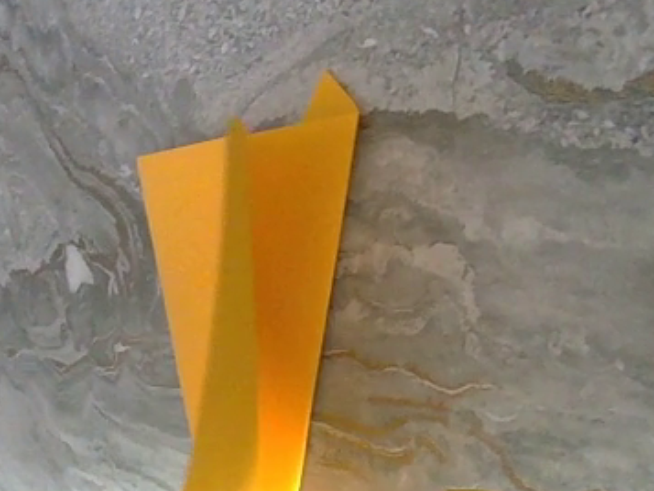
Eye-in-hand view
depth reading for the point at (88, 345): 26.7cm
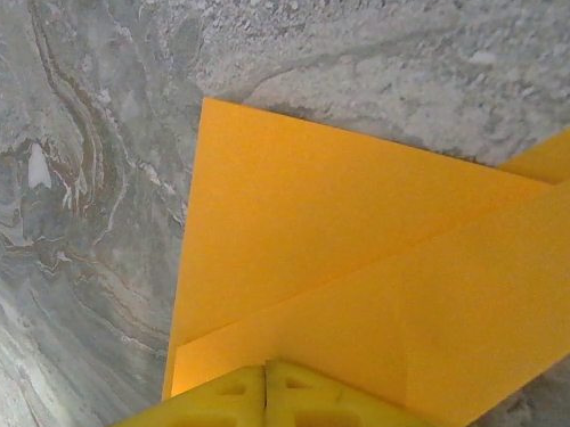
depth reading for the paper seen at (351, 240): 8.0cm
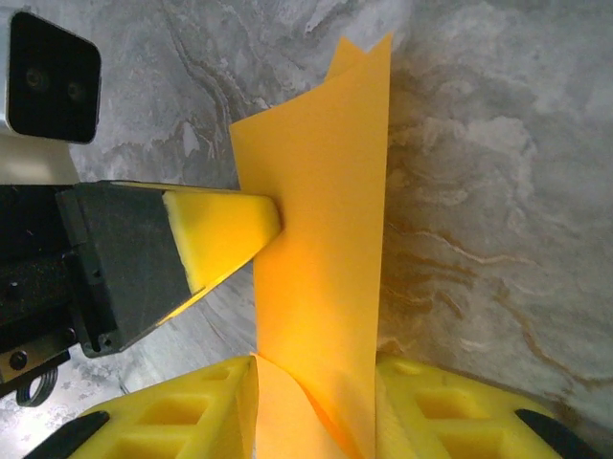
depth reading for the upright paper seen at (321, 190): 12.0cm
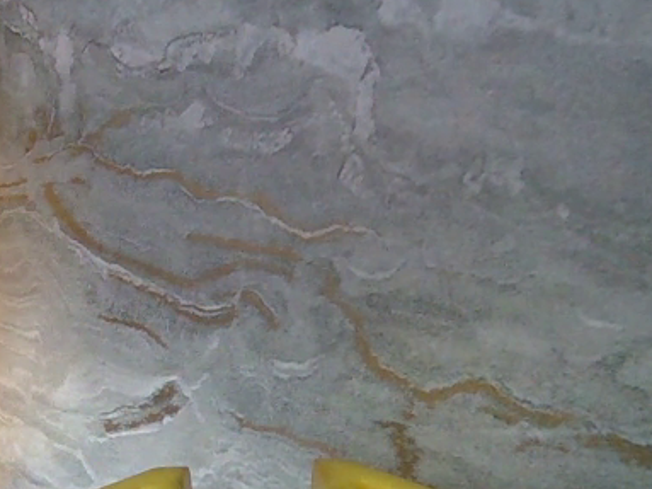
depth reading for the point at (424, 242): 9.4cm
